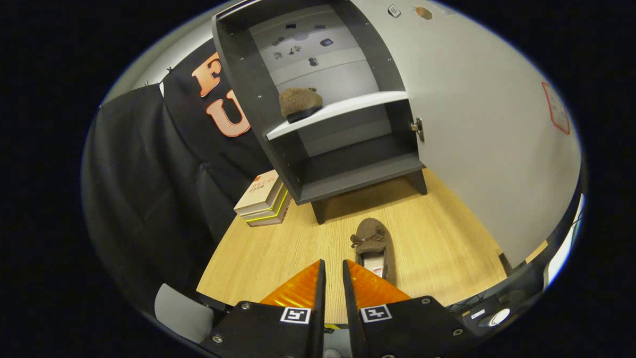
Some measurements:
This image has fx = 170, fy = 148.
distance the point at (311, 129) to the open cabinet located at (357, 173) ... 293 millimetres
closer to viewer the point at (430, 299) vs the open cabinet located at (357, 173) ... the point at (430, 299)
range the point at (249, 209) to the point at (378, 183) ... 444 millimetres
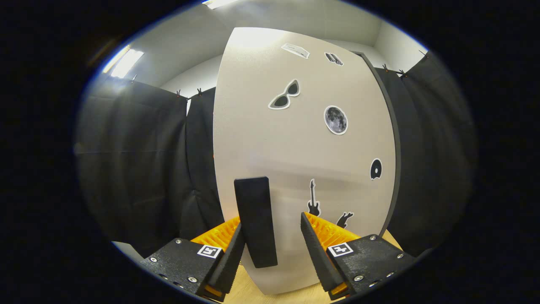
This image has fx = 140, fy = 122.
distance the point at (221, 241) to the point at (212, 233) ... 15 millimetres
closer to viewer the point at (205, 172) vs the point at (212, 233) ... the point at (212, 233)
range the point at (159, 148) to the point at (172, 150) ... 116 millimetres
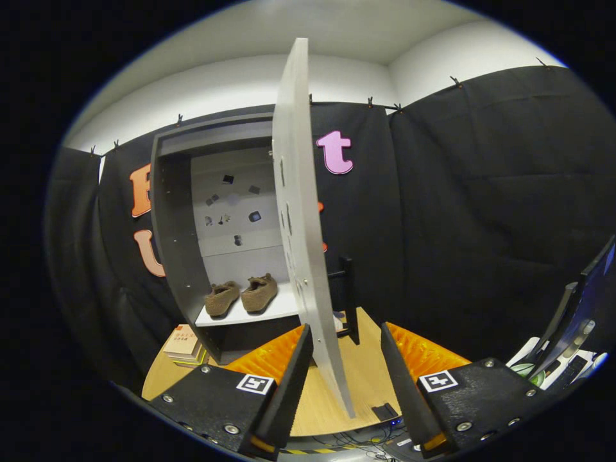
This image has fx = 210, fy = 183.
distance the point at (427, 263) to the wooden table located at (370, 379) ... 731 millimetres
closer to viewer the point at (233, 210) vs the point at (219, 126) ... the point at (219, 126)
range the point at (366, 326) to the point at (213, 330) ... 627 millimetres
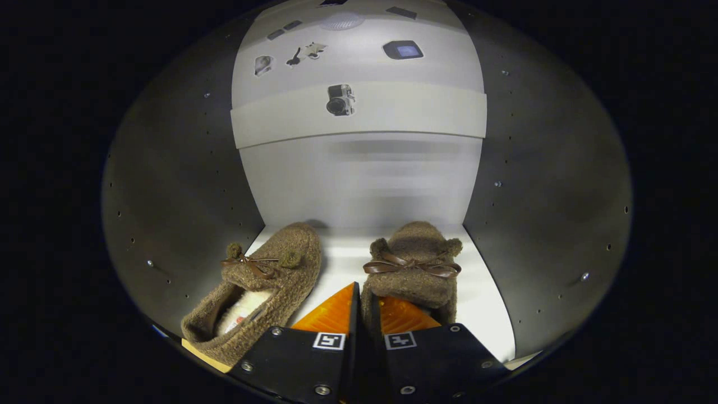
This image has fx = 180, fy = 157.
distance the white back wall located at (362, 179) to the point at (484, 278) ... 206 millimetres
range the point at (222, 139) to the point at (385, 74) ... 222 millimetres
